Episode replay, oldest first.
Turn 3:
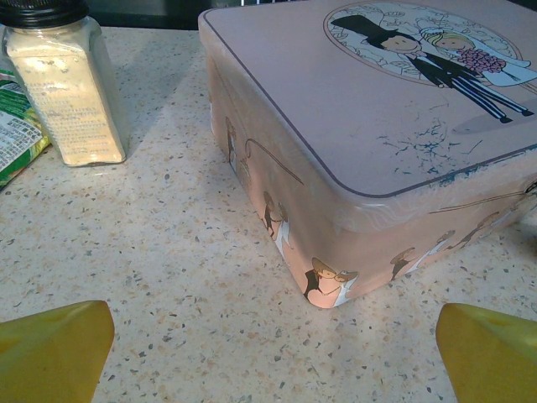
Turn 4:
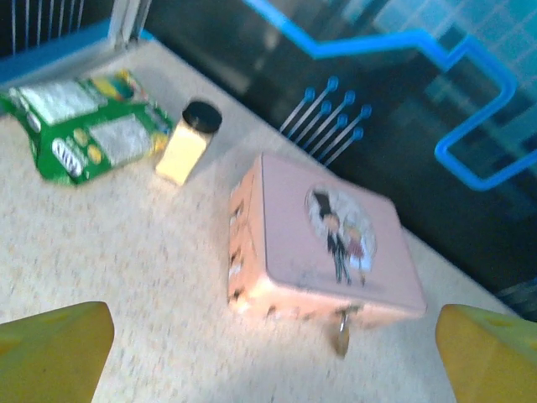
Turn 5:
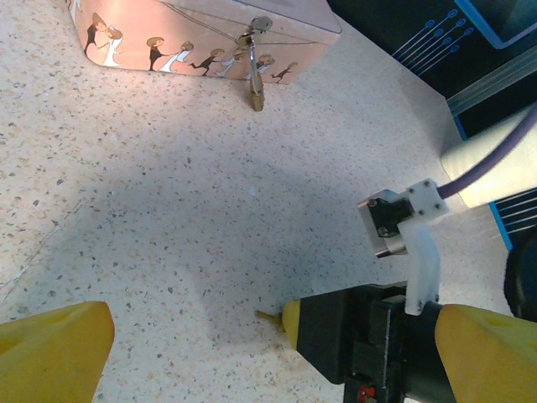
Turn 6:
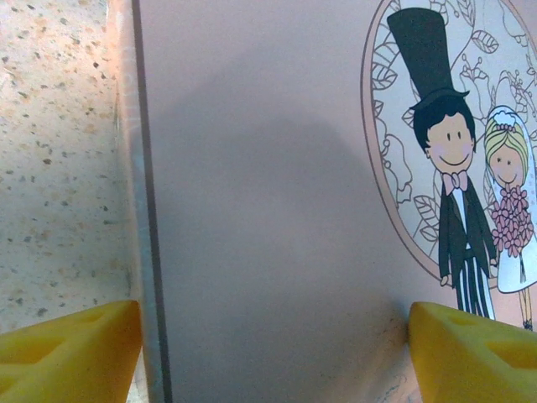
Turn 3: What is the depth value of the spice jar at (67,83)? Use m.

0.180m

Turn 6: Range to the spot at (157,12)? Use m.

0.072m

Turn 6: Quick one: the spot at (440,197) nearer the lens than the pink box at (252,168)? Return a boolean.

False

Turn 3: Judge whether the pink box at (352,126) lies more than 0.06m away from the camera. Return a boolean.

True

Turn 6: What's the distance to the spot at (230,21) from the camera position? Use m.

0.080m

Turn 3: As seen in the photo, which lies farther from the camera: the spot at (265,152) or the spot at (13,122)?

The spot at (13,122)

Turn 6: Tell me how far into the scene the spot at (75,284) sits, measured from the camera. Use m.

0.128m

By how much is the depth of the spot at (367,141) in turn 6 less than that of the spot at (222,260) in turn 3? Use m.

0.093m

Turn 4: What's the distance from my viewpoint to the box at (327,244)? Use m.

0.378m

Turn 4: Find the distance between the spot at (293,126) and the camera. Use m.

0.611m

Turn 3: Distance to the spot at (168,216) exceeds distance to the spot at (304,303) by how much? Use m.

0.032m

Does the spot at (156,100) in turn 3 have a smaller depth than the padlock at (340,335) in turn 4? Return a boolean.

True

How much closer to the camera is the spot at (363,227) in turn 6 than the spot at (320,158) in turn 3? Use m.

0.029m

